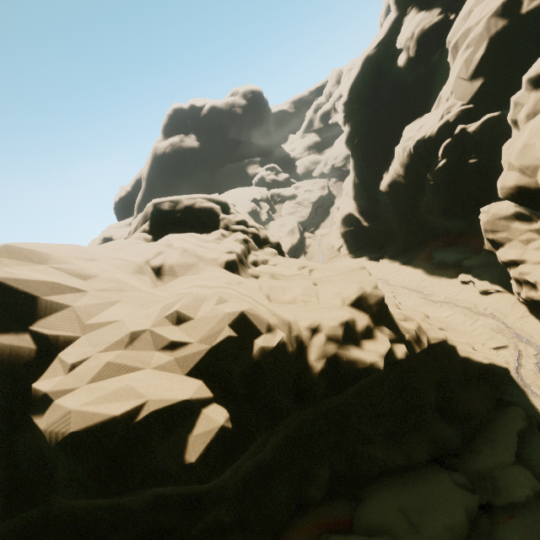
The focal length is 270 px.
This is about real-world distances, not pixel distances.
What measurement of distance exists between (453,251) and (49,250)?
26165 mm

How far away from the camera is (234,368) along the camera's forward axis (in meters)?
4.48

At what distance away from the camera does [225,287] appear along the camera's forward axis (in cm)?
600

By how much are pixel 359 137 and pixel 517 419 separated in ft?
90.3

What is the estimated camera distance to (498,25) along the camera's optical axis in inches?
589

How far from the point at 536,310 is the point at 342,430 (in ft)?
41.0

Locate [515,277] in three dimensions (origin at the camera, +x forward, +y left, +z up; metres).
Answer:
(13.39, -12.16, -0.36)

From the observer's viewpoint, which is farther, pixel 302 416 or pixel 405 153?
pixel 405 153

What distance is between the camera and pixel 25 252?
499 centimetres

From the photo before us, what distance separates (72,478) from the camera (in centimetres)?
331

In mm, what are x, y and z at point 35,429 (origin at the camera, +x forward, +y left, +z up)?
(3516, 3049, -2082)

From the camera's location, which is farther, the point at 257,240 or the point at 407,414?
the point at 257,240

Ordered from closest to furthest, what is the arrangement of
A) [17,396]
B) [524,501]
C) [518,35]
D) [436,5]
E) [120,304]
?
[17,396] → [120,304] → [524,501] → [518,35] → [436,5]

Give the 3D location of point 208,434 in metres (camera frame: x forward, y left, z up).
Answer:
(3.68, 0.83, -2.24)

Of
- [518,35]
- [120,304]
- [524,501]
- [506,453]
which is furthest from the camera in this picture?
[518,35]

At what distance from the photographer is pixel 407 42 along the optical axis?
22219 mm

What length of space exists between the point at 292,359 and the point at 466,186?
18.5 metres

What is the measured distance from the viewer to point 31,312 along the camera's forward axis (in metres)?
4.31

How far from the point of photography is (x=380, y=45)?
1033 inches

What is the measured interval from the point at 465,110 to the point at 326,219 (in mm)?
32652

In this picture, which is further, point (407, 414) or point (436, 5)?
point (436, 5)

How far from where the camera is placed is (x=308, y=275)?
379 inches

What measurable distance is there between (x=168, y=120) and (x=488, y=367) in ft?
305
